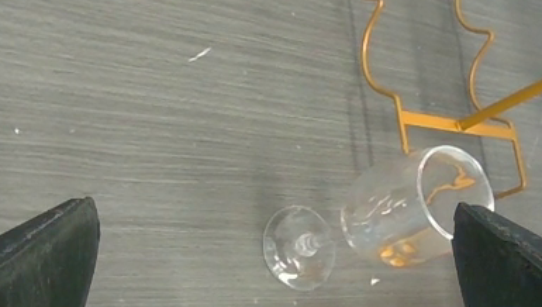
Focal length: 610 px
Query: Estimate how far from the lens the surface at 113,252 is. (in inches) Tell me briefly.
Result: The distance between the lens and the surface at 113,252 is 16.7 inches.
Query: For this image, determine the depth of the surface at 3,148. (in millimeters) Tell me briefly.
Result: From the lens, the surface at 3,148 is about 409 millimeters away.
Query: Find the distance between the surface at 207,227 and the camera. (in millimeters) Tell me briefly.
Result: Along the camera's viewing axis, the surface at 207,227 is 463 millimeters out.
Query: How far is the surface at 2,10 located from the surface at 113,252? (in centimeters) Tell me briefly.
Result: The surface at 2,10 and the surface at 113,252 sit about 19.1 centimeters from each other.
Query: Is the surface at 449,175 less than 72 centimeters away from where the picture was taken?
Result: yes
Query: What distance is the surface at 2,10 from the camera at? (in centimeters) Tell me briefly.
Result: The depth of the surface at 2,10 is 43.6 centimeters.
